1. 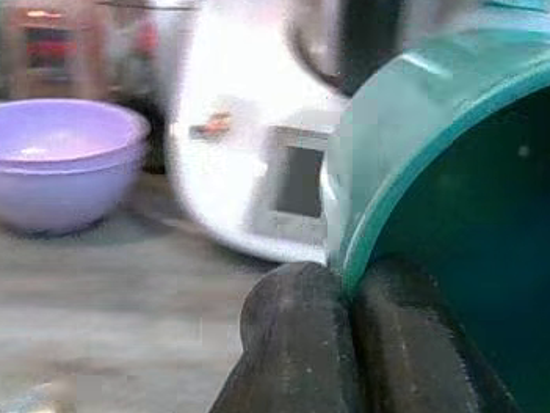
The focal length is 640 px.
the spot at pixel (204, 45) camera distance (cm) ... 51.4
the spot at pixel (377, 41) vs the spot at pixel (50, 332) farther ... spot at pixel (377, 41)
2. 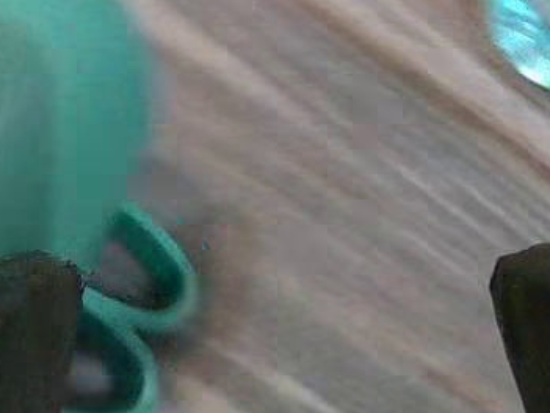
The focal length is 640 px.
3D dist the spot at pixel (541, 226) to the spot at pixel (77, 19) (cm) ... 16.1
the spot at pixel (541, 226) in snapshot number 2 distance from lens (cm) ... 21.2
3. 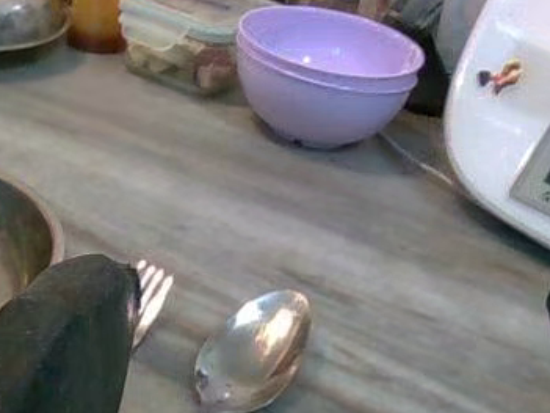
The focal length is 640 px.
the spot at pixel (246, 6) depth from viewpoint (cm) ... 58.3
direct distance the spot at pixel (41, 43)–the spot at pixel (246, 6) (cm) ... 18.2
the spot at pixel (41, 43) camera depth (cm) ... 51.0
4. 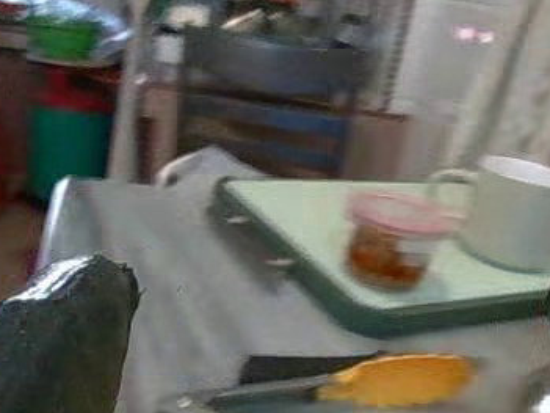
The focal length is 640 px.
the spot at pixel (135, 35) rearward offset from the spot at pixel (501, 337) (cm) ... 79.0
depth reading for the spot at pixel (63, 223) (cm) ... 54.3
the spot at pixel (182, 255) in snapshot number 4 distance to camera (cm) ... 52.5
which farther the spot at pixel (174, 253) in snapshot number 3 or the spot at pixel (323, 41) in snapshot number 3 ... spot at pixel (323, 41) in snapshot number 3
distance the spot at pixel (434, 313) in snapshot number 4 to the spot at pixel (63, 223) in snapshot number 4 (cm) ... 31.6
